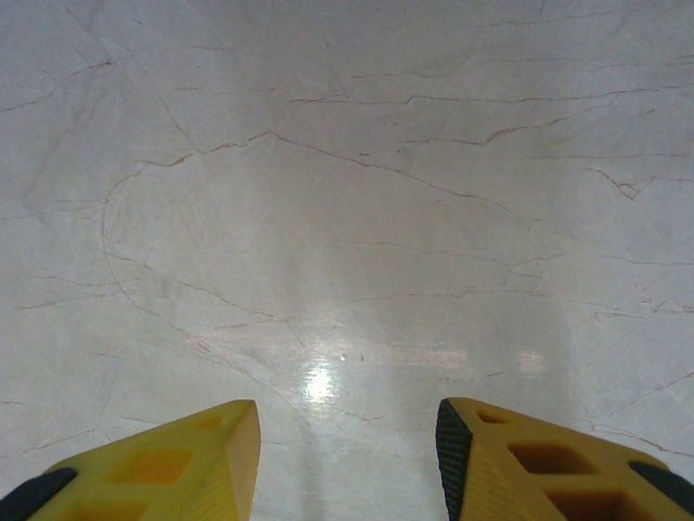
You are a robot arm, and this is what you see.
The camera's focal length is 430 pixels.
what depth is pixel 178,428 at About 3.0 inches
How much distance separates the camera from the bare pale table @ 347,163? About 7.1 inches
Estimate the camera's range to pixel 471,267. About 7.0 inches
So how far away from us is pixel 567,270 in this picture? About 6.7 inches
Which one's further back, pixel 607,140 or pixel 208,182? Pixel 208,182
